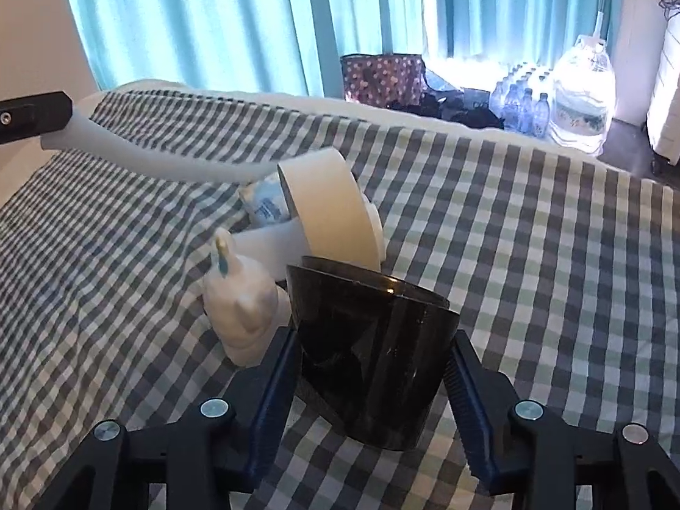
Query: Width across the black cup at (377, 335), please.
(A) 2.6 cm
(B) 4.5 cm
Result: B
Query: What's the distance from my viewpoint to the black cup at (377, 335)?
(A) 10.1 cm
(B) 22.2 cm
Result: A
